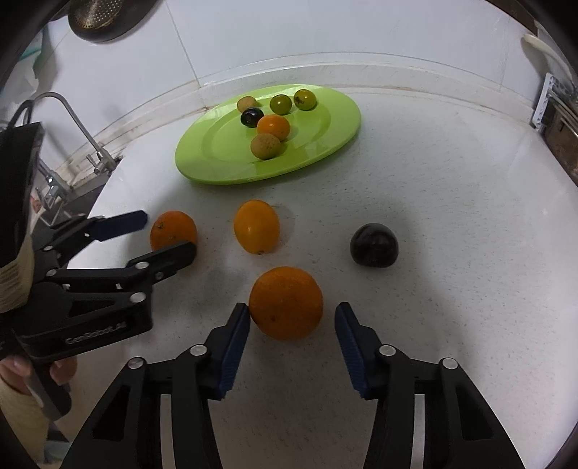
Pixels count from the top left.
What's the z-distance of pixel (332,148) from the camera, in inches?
It's about 6.7 inches away.
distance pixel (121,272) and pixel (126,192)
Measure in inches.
The distance is about 8.8 inches.
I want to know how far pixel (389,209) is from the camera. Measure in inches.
The depth is 6.2 inches.
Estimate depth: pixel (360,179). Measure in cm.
It's about 17.6 centimeters away.
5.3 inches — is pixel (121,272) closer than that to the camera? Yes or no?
Yes.
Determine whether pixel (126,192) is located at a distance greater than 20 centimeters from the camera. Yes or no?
Yes.
